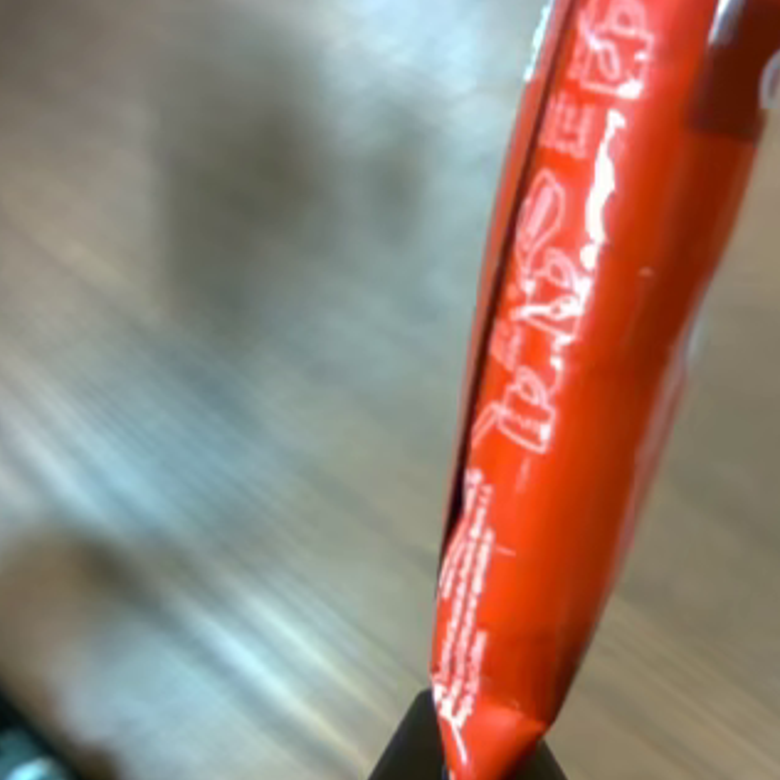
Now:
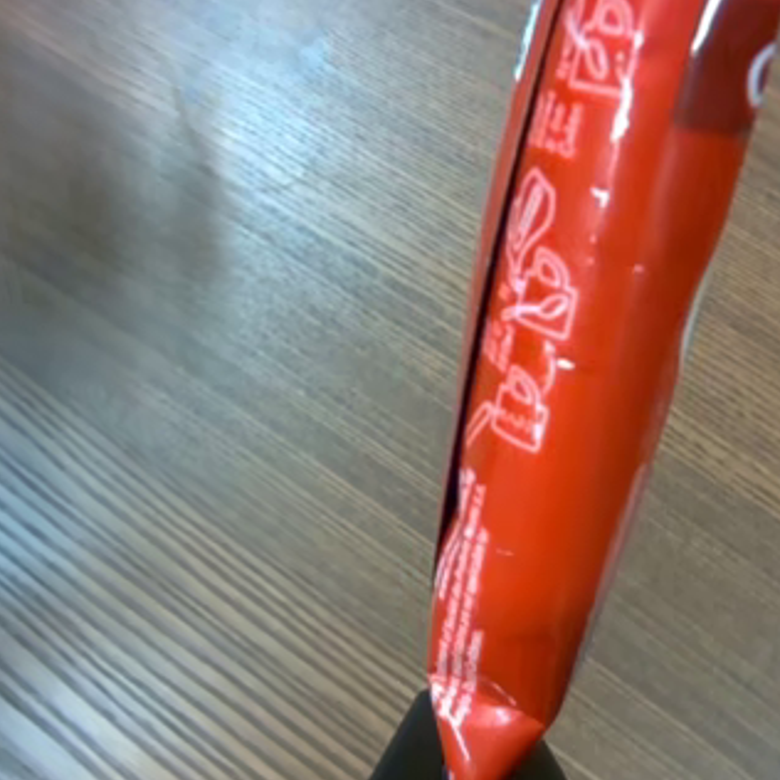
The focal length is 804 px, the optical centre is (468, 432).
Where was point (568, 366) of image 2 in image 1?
moved
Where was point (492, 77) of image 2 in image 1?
out of view
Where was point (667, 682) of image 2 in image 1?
out of view
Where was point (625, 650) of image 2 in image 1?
out of view
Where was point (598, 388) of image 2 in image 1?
moved
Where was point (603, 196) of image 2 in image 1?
moved
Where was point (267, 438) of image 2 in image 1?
[443, 356]
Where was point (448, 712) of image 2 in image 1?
on the gripper
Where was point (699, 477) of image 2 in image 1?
out of view
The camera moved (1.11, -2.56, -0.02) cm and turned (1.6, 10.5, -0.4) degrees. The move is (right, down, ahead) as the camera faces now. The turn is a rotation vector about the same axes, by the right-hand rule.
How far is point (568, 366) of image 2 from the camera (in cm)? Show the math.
Same point in image 1: it moved, so can't triangulate
Estimated depth ≈ 6.3 cm
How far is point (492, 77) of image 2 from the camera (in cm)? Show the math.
Same point in image 1: out of view, so can't triangulate
Estimated depth ≈ 32.7 cm
